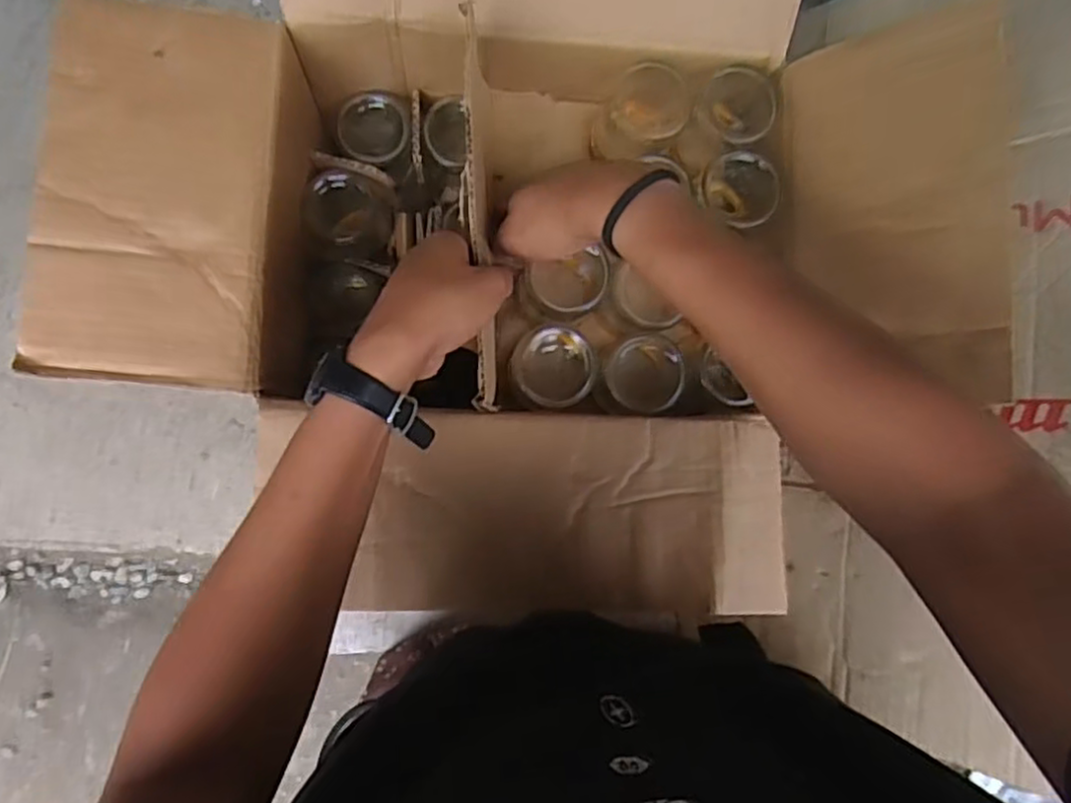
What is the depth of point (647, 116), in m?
0.492
